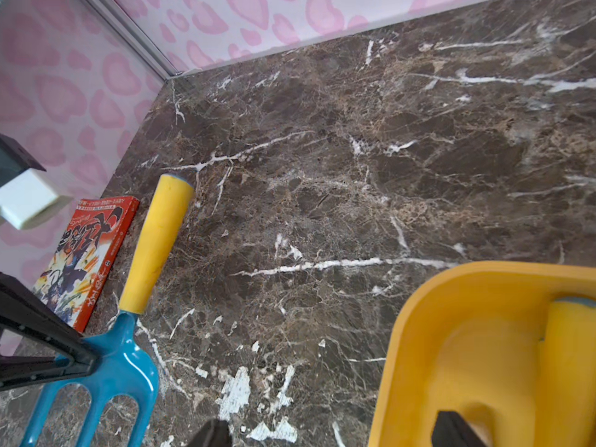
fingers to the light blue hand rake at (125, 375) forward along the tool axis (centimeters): 10.2
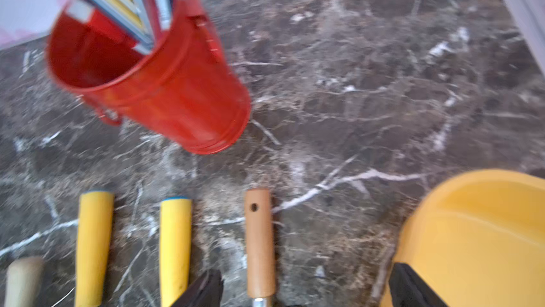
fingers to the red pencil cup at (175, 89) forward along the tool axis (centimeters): 8.8
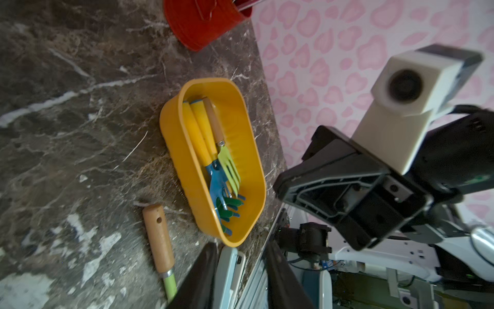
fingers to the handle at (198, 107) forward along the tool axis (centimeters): 22.6
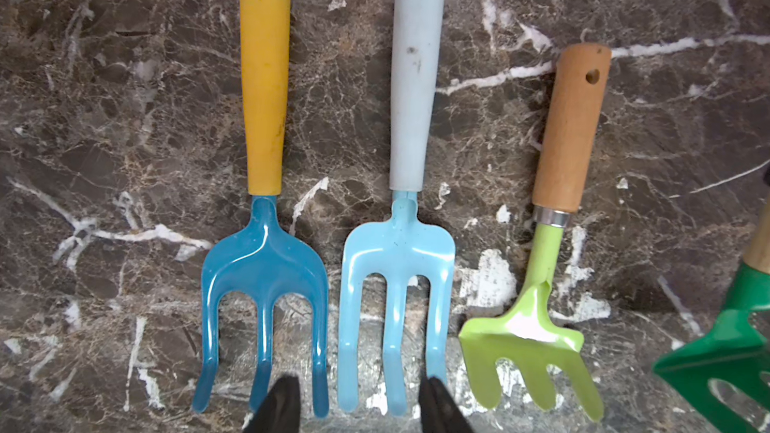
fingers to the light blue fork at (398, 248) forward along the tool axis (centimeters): 9.7
